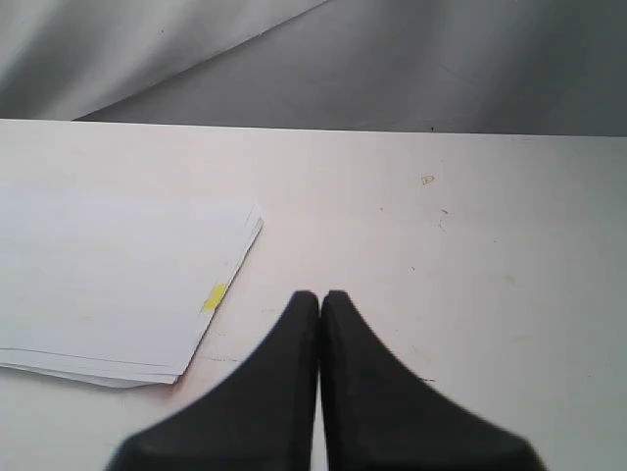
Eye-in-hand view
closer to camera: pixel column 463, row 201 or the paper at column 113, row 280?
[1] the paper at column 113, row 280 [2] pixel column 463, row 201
1
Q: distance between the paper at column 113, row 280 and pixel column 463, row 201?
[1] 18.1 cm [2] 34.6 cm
2
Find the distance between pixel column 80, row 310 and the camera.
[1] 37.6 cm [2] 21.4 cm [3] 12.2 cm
1
